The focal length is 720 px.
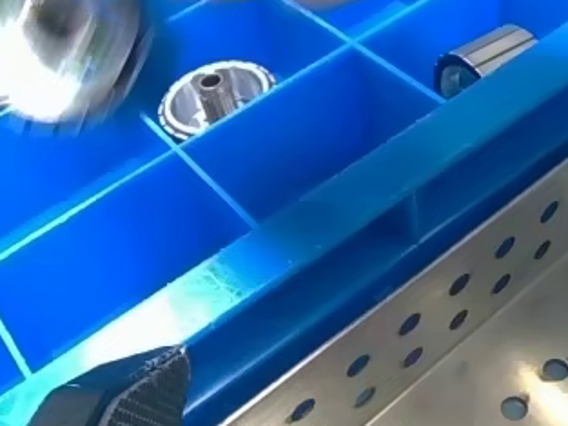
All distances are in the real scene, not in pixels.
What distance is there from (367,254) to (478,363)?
0.167 feet

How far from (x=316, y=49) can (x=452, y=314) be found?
0.093 m

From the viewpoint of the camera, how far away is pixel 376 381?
173 millimetres

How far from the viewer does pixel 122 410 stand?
0.254 ft

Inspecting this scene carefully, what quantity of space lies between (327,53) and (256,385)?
107 mm

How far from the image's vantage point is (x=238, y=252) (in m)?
0.144

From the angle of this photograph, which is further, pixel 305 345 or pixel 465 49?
pixel 465 49

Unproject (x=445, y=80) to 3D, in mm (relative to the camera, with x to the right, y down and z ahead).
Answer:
(48, -39, 214)

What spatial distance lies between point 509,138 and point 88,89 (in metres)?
0.096

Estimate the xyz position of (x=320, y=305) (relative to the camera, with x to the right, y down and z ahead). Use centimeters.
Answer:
(0.8, 2.1, 15.8)

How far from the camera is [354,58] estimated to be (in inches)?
8.17

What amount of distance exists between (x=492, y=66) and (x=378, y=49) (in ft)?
0.108

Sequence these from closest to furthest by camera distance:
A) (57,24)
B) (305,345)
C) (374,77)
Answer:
(57,24) < (305,345) < (374,77)

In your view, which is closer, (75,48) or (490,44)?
(75,48)

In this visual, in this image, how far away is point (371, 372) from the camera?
169 millimetres

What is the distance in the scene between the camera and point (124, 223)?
7.36 inches

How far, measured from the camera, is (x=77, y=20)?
13.1 centimetres

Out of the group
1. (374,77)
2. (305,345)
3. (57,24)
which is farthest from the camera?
(374,77)

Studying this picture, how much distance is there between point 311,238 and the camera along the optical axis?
0.145m

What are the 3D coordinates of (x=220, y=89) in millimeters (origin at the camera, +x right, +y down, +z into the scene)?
(-18, -35, 215)

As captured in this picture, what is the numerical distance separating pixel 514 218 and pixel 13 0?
11.4cm

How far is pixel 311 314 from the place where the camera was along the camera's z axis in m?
0.157

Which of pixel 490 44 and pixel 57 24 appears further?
pixel 490 44
